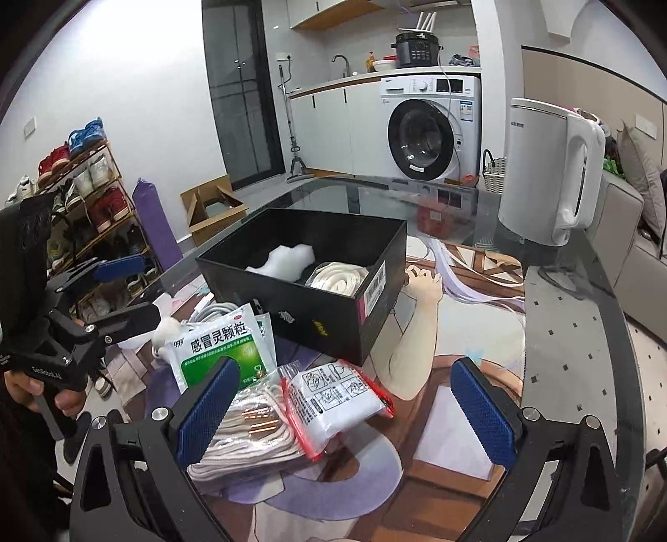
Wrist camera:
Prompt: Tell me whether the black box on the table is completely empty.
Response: No, it has items inside.

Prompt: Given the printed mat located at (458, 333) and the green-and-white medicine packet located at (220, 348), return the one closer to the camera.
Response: the green-and-white medicine packet

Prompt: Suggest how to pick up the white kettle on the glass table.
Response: Grip it by its handle.

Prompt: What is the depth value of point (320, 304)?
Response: approximately 17.0 cm

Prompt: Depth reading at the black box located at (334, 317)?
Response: approximately 17.1 cm

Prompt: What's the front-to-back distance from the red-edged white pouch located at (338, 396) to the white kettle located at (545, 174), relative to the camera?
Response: approximately 10.6 cm

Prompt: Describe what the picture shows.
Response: A glass table in a home holds a black open box, white cables, plastic packets and a white kettle, with gripper jaws in front and a washing machine and shoe rack in the background.

